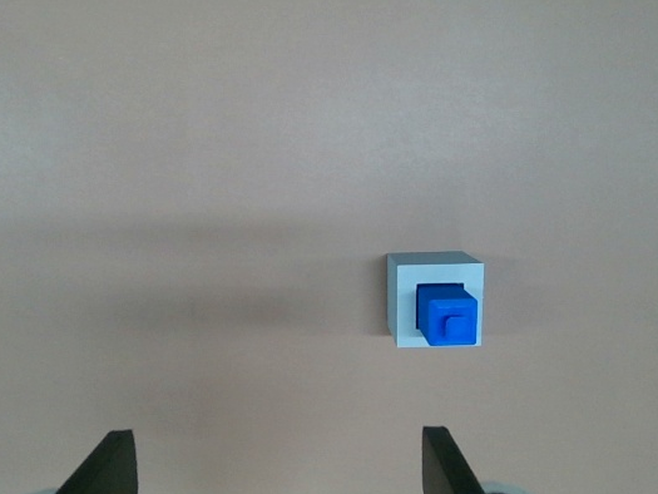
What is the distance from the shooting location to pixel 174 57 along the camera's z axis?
1.804ft

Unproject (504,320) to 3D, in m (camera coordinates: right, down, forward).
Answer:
(0.216, 0.091, 0.600)

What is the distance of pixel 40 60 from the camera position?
0.55 m

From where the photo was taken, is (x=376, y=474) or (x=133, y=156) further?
(x=376, y=474)

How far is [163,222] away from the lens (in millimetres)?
578

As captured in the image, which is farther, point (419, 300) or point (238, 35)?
point (238, 35)

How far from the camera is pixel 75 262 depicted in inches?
22.98

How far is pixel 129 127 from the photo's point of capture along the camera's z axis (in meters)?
0.56

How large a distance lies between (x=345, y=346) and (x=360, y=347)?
19 millimetres

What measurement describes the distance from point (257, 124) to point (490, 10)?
29.0 cm

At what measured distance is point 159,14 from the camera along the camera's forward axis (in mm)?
543

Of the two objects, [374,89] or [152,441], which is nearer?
[374,89]

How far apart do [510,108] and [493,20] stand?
3.87 inches

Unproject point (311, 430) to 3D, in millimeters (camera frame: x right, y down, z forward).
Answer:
(-23, 239, 619)

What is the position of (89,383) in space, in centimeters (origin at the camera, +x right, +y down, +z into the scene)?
(-30.9, 17.6, 60.7)

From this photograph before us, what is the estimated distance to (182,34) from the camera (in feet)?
1.79

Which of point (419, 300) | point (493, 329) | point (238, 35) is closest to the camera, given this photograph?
point (419, 300)

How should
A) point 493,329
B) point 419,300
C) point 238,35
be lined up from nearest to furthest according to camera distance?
point 419,300 → point 238,35 → point 493,329

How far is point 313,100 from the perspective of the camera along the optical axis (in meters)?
0.56

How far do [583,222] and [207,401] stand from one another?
0.52 meters

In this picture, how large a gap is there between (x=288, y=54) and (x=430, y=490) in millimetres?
514

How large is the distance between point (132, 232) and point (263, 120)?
0.21 metres

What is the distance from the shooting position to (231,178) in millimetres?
571
